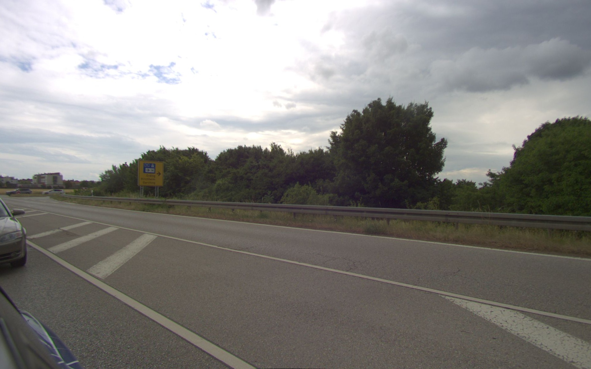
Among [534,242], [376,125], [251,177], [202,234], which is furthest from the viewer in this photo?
[251,177]

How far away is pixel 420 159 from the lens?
66.3 ft

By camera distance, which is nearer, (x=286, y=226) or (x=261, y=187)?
(x=286, y=226)

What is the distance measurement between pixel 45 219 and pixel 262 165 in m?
17.6

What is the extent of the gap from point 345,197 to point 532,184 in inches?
443

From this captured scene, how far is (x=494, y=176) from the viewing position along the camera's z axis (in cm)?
1379

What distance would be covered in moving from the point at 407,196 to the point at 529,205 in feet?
27.0

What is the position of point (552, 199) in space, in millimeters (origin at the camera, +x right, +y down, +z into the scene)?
(8718, 517, 10249)

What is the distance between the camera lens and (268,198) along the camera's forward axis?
83.0 ft

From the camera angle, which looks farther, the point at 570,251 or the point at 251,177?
the point at 251,177

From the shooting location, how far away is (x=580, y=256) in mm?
6139

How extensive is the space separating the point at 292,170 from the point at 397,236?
700 inches

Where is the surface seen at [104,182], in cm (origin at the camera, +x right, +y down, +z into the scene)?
(-2798, -8, 4598)

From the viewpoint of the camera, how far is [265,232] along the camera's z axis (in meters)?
10.1

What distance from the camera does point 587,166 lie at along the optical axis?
990 cm

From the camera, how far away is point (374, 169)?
2044 cm

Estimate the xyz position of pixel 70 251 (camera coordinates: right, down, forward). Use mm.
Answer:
(-5295, 1583, 7366)

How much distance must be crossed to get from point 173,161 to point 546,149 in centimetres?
3321

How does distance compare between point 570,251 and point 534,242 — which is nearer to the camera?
point 570,251

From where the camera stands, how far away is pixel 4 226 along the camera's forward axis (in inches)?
221

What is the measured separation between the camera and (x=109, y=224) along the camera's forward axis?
42.7 ft

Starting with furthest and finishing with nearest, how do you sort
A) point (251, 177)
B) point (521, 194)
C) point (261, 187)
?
1. point (251, 177)
2. point (261, 187)
3. point (521, 194)

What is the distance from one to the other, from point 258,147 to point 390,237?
27608mm
